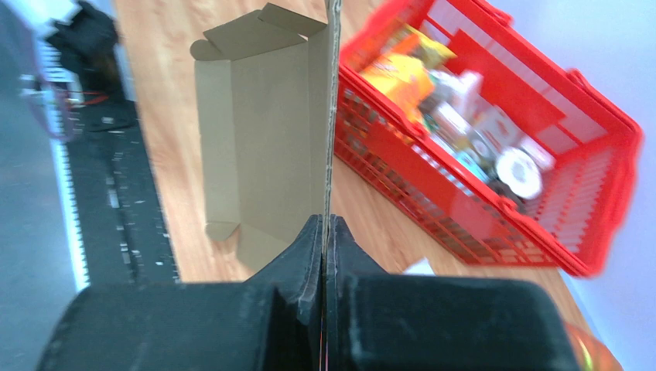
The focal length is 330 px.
What's the distance between the surface at (652, 165) and the surface at (447, 308) in centimetres? No need to be exact. Don't use digits. seventy-three centimetres
Does the camera see the surface at (83, 213) at a greater distance than the surface at (447, 308)? yes
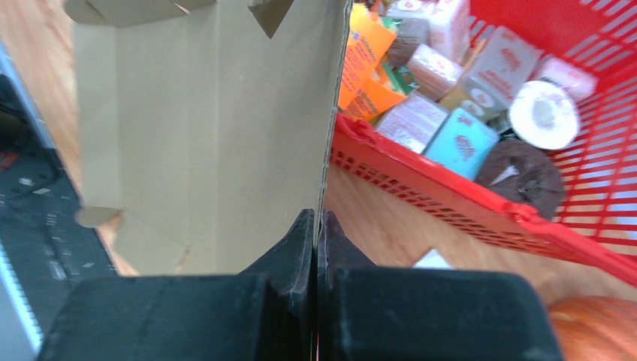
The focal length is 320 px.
What's the distance between the surface at (304, 213) and the surface at (533, 301) in centimetres? No need to be exact. Don't use digits. eleven centimetres
Does the camera see the surface at (146, 189) at a greater distance than the surface at (304, 213)? yes
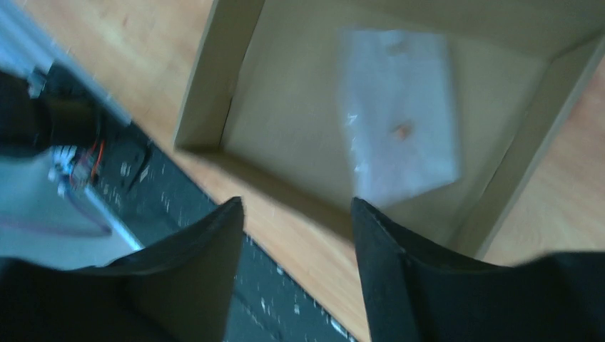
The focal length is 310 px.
What's the distance between the surface at (524, 192) and the surface at (193, 179) in centimetres? No need to be exact. Don't use digits. thirty-two centimetres
Does the camera see the surface at (392, 83) at a greater distance than the surface at (193, 179)? no
